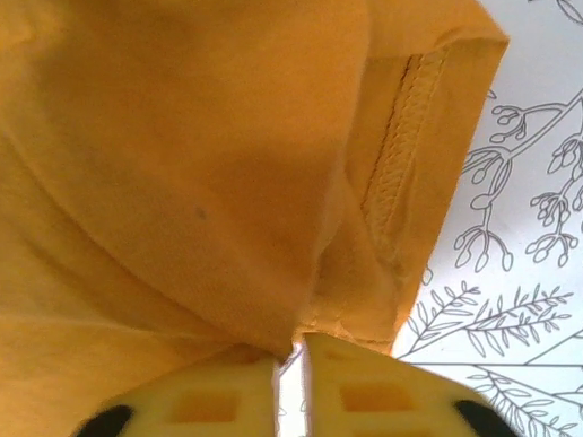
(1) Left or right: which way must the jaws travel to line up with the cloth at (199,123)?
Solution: Left
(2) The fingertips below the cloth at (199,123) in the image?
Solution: Yes
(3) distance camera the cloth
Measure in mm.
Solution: 107 millimeters
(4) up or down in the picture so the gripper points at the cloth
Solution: Up
